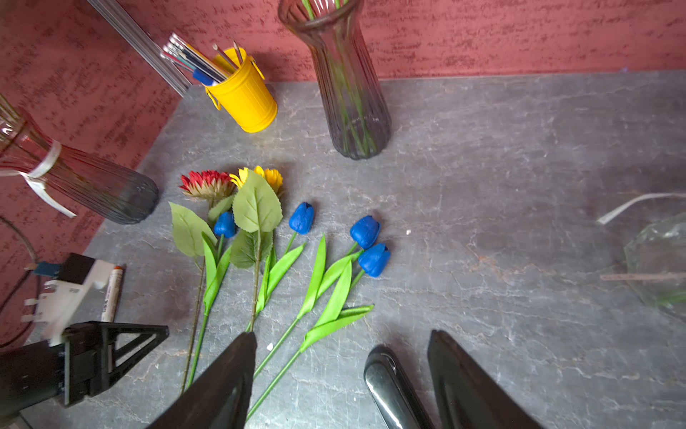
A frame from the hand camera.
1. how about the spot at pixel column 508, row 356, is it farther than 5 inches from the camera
yes
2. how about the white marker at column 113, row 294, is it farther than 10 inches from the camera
yes
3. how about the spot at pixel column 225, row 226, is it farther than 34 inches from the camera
no
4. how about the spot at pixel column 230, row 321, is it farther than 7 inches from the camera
yes
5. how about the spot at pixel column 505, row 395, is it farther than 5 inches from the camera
no
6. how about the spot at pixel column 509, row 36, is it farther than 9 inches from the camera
yes
